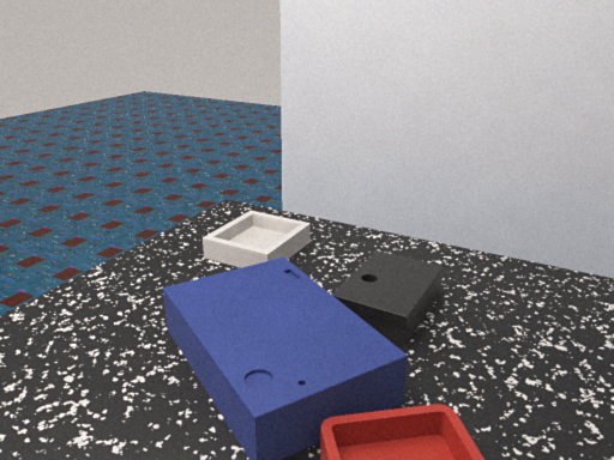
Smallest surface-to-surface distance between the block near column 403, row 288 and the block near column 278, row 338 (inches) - 0.4 inches
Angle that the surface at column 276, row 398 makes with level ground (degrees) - 0 deg
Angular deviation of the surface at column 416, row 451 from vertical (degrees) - 90 deg
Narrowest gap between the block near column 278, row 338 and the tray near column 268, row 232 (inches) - 1.9 inches
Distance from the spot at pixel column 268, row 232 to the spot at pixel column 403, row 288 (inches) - 9.3 inches
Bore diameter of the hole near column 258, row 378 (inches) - 0.8 inches
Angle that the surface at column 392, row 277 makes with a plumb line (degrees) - 90 deg
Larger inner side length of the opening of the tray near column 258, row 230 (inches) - 3.4 inches
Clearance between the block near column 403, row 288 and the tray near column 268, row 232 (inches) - 4.2 inches
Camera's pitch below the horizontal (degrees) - 24 deg
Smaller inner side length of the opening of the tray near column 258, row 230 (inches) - 2.9 inches
